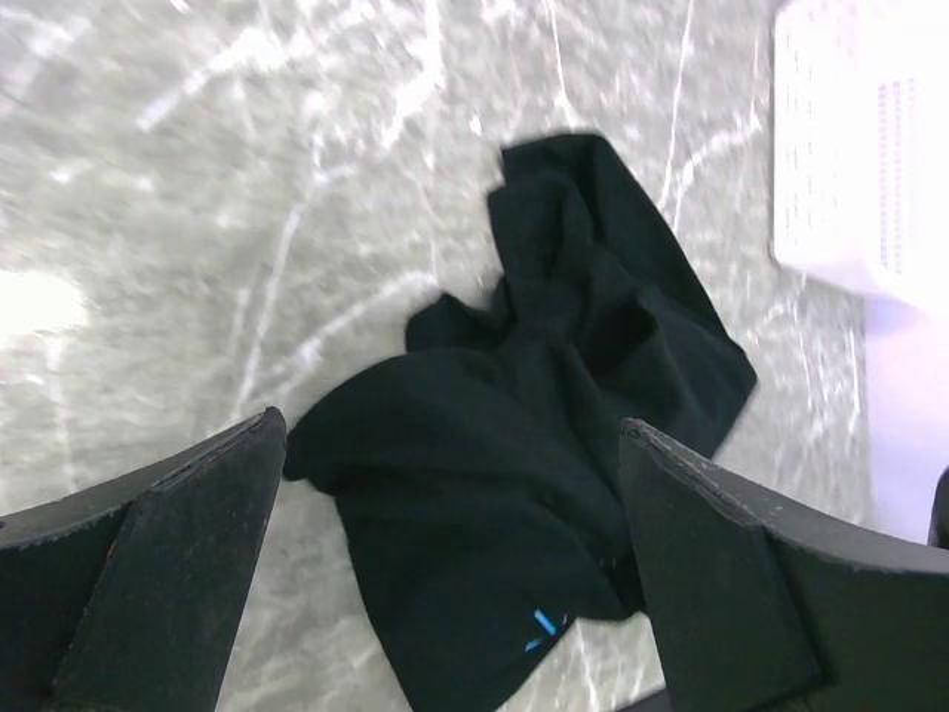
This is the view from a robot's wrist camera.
The camera depth at the black cloth at [463, 456] is 286 millimeters.
